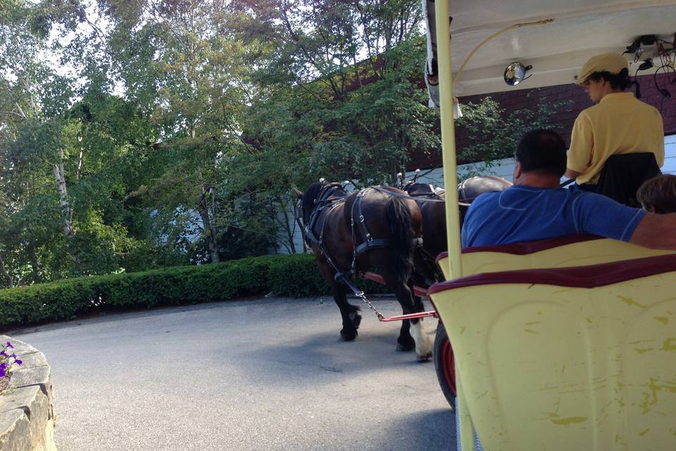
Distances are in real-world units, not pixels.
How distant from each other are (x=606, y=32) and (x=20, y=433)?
14.1 ft

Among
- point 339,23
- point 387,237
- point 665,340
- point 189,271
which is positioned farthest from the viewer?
point 189,271

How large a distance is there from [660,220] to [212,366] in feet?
17.2

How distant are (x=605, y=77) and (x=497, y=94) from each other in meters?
9.12

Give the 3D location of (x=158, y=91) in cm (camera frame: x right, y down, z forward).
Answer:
(-442, -329, 1418)

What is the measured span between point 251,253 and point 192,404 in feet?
36.5

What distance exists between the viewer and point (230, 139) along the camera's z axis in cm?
1276

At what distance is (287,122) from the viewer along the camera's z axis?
34.0 feet

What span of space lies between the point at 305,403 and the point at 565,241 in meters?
2.98

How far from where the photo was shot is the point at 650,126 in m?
3.23

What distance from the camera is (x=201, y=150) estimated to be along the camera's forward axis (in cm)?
1296

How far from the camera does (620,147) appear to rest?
3.17 metres

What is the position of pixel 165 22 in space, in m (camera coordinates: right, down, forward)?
(-4.47, -5.26, 14.95)

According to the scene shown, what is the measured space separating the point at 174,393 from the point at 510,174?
862 centimetres

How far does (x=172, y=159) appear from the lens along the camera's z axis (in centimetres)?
1358

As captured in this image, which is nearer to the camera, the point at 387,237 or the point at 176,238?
the point at 387,237

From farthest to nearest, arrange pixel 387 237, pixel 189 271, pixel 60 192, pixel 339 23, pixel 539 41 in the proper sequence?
1. pixel 60 192
2. pixel 189 271
3. pixel 339 23
4. pixel 387 237
5. pixel 539 41

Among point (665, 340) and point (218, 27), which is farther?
point (218, 27)

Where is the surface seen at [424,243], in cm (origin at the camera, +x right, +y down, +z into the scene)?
(93, 19, 621)

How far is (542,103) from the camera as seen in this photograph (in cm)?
1145

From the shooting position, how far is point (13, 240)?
15414mm

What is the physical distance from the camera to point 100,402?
545cm
